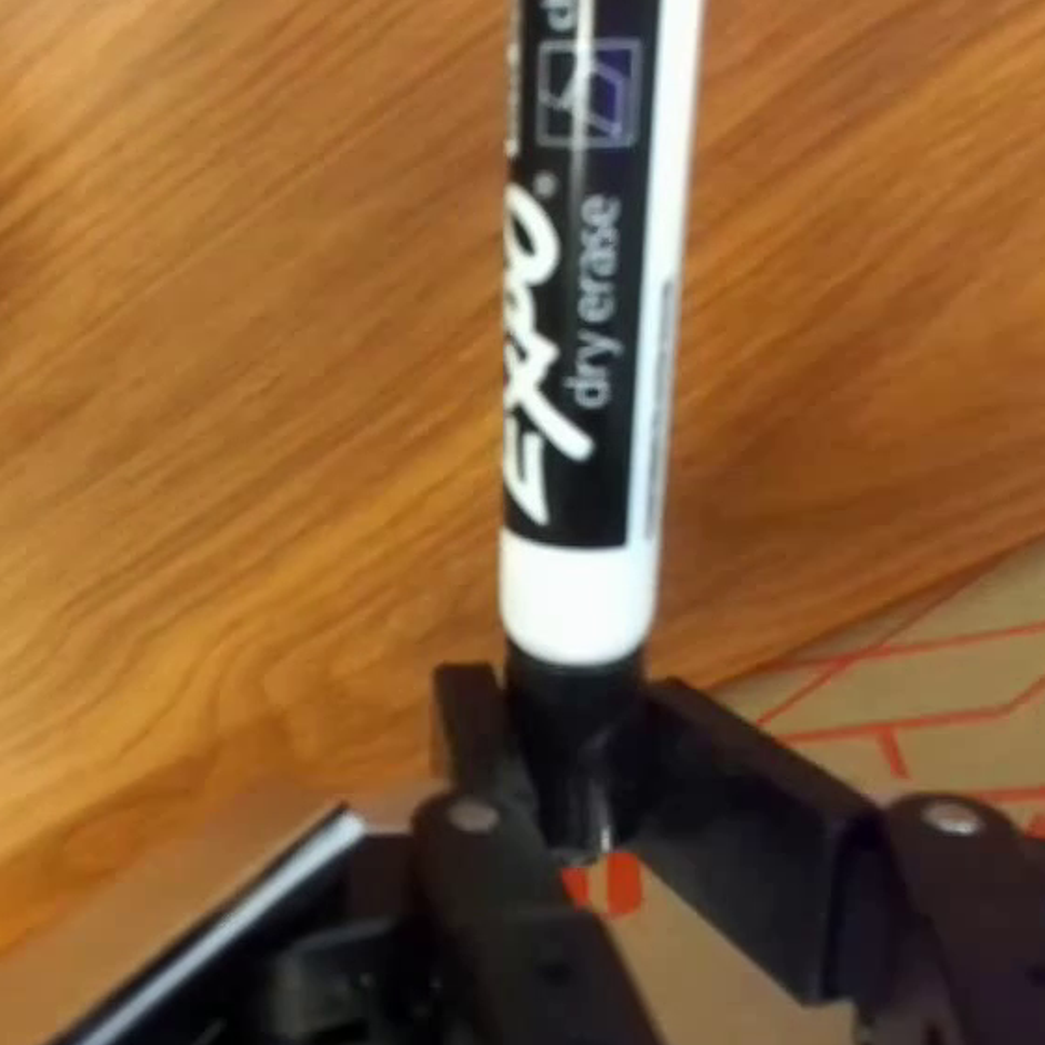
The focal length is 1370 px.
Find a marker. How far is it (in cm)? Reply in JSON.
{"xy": [606, 19], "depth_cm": 11.7}
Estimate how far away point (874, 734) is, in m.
0.250
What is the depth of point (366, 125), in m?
0.238
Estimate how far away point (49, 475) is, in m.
0.281
